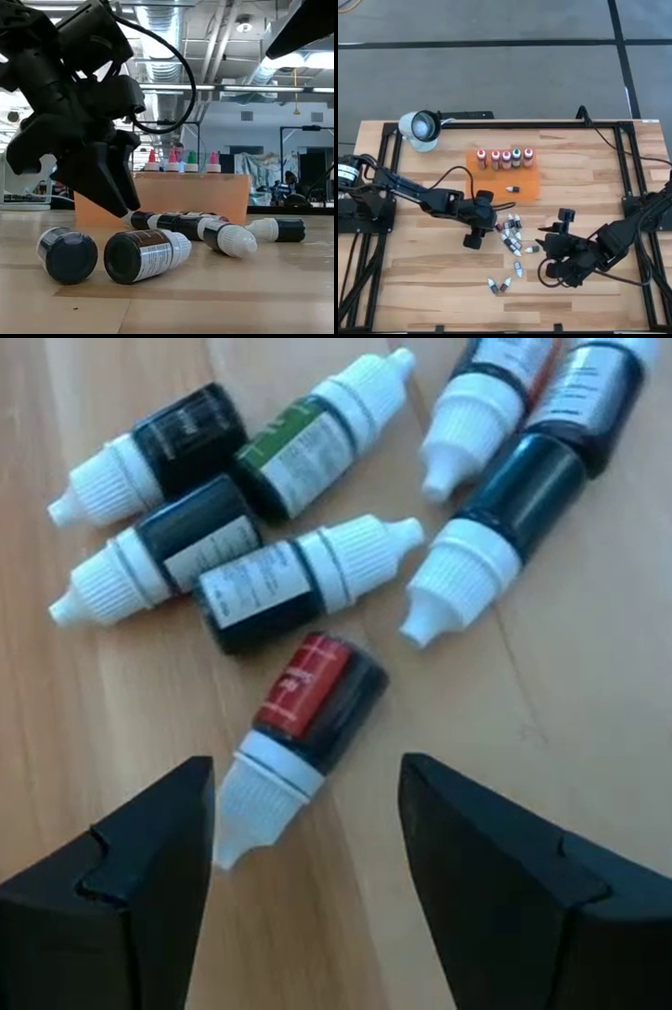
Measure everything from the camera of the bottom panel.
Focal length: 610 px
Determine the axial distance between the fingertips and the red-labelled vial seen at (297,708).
0.7 centimeters
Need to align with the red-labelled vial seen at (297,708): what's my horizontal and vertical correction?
left: 0.2 centimeters; up: 1.2 centimeters
